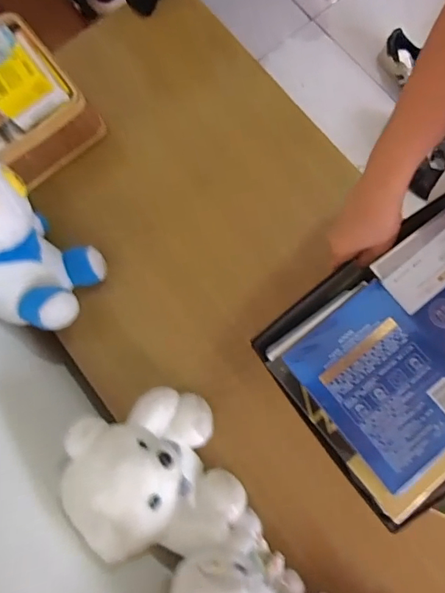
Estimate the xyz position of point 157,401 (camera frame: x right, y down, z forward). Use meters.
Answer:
(-0.074, 0.130, 0.584)

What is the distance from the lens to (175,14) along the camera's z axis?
2.522 feet

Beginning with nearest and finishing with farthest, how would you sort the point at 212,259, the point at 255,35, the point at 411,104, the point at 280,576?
the point at 411,104 < the point at 280,576 < the point at 212,259 < the point at 255,35

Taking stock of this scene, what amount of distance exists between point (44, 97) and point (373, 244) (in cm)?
49.7

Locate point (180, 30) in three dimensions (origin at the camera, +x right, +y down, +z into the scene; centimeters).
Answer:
(-6.2, -45.1, 77.3)

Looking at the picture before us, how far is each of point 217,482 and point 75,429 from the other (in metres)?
0.184

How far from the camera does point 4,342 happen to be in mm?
624

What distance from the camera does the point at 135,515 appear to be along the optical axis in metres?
0.462

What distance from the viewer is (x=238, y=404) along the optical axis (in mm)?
632

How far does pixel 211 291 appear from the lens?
65.3cm

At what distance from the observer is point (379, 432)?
1.260ft

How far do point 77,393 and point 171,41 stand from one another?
0.587 metres

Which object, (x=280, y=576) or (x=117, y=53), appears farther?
(x=117, y=53)

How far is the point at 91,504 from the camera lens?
453mm

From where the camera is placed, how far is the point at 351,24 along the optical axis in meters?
1.367

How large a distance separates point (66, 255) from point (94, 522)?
1.223ft

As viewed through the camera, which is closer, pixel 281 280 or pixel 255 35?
pixel 281 280

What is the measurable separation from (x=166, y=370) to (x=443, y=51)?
0.496 meters

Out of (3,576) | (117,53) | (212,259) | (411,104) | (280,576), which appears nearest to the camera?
(411,104)

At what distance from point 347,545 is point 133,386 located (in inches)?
14.03

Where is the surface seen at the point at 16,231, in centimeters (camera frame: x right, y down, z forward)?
(-24.5, -8.2, 59.9)

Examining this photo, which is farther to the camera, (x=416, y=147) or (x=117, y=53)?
(x=117, y=53)

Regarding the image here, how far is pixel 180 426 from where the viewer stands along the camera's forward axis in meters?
0.584
